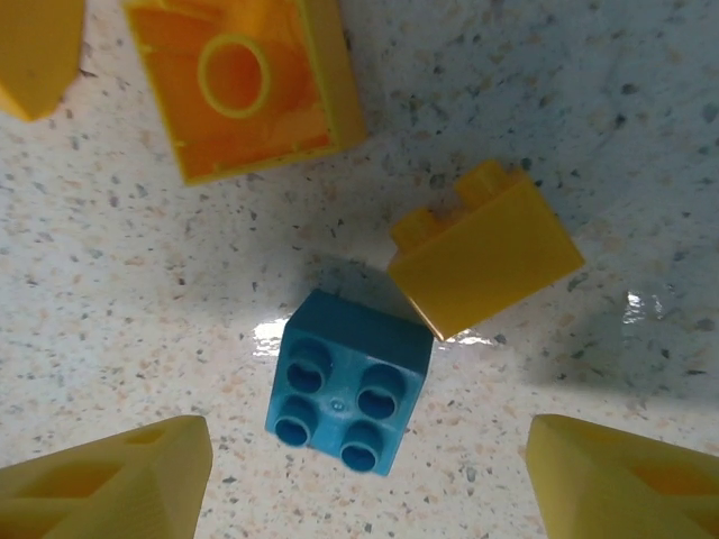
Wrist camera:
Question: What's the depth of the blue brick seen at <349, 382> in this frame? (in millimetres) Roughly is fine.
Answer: 96 mm

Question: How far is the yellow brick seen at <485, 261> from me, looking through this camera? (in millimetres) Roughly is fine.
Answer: 82 mm

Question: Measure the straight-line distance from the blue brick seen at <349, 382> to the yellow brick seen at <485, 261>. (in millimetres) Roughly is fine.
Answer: 39 mm

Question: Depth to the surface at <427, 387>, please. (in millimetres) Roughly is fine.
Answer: 114 mm

